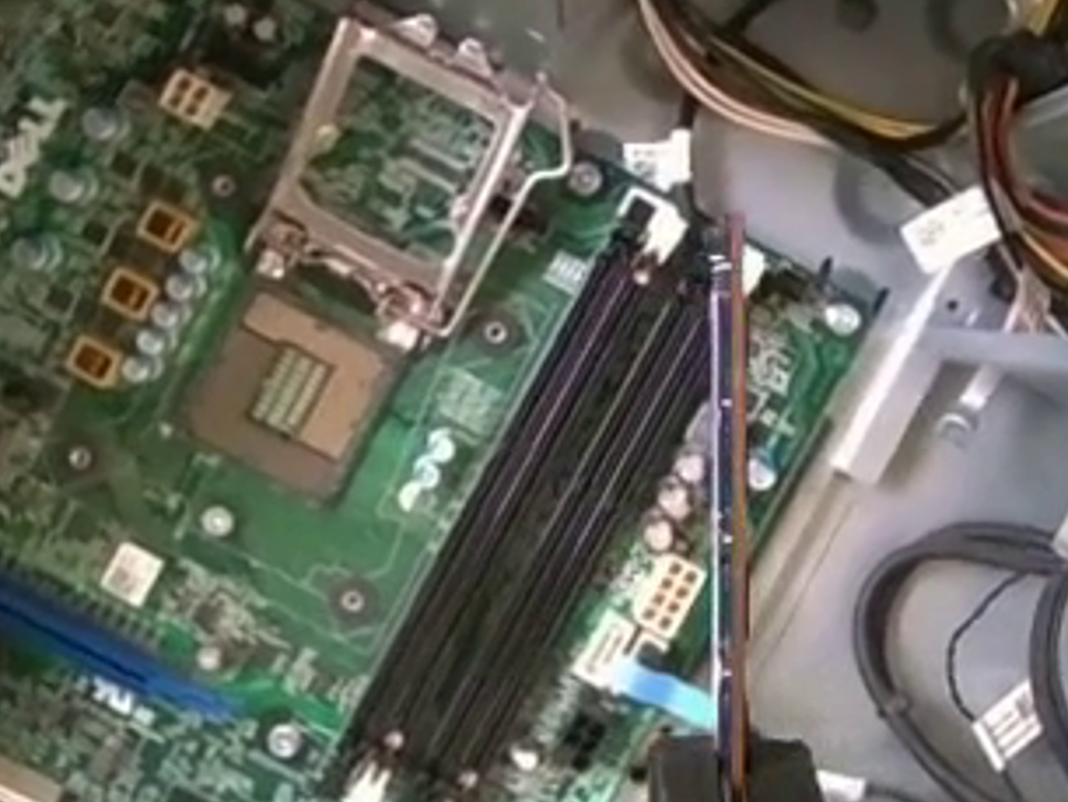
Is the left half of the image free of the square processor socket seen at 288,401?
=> no
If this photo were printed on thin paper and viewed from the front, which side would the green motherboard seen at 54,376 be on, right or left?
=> left
